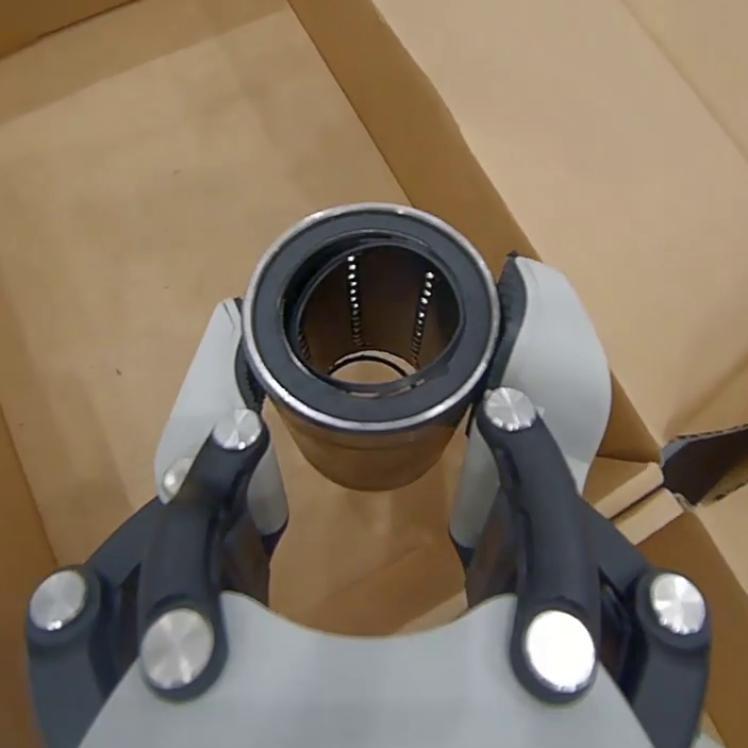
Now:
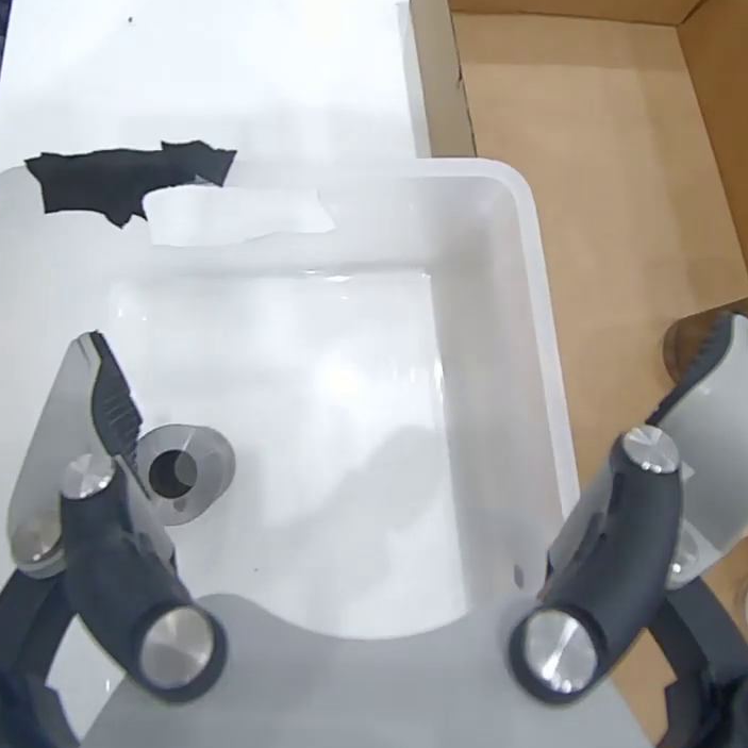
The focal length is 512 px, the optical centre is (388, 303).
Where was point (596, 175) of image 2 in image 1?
[179, 198]
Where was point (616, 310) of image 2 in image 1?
hidden
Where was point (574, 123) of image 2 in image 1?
[137, 145]
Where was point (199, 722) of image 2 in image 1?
on the gripper
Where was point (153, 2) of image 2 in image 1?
out of view
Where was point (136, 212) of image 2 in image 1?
out of view
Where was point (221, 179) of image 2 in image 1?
out of view
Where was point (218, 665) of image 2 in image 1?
on the gripper
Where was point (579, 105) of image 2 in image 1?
[141, 118]
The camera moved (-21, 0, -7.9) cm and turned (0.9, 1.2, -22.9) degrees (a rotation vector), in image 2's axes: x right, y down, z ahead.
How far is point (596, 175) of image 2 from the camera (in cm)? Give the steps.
Same point in image 1: (179, 198)
Lens distortion: small
Without the rotation = (179, 198) rotated by (-0.9, -1.2, 22.9) degrees = (224, 130)
Parallax in x = 224 - 596 = -372 px
Pixels from centre = 224 - 388 = -164 px
Depth = (focal length * move right - pixels from centre * move ahead) / parallax = (512 * (-21) - (-164) * (-7.9)) / (-372) = (-10752 - 1295.6) / (-372) = -12047.6 / (-372) = 32.4 cm
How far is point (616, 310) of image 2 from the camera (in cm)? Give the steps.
Same point in image 1: hidden, so can't triangulate
Estimated depth ≈ 29.8 cm
